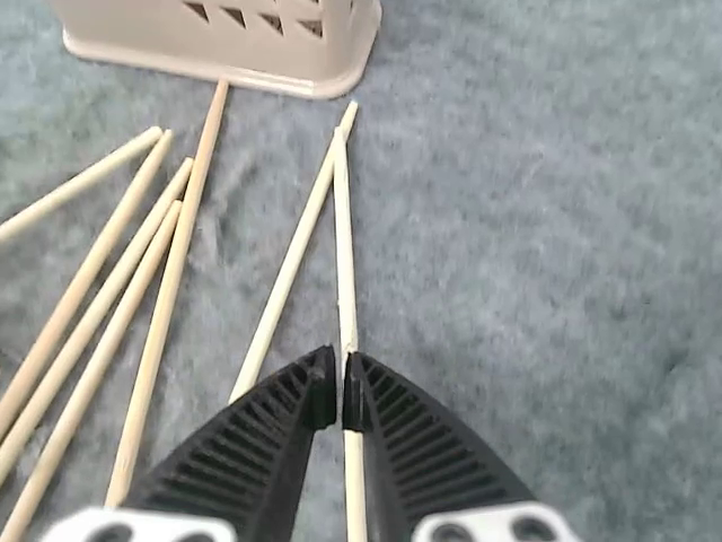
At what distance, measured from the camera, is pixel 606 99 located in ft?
0.716

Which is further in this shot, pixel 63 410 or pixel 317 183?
pixel 317 183

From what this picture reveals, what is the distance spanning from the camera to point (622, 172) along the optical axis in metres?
0.203

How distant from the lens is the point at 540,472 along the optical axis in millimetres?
158

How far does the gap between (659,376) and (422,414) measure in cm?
11.0

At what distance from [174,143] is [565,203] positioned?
0.161 metres

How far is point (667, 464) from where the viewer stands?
158 millimetres

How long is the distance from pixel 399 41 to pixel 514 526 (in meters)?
0.217

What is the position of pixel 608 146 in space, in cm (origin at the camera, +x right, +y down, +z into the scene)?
(9.6, -5.1, 20.8)

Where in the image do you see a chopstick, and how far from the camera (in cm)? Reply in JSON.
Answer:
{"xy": [341, 237], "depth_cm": 19.1}

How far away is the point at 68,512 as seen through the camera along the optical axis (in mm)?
156

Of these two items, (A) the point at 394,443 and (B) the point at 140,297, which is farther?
(B) the point at 140,297

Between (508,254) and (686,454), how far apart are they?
0.085 m

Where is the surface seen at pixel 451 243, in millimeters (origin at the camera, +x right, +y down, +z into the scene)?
(30, -11, 192)

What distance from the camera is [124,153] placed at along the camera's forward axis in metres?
0.211

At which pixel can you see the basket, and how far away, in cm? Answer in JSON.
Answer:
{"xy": [227, 46], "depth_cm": 21.5}

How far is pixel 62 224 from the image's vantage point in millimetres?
198

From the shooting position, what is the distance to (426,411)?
0.101 m

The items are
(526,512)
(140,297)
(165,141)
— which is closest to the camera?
(526,512)
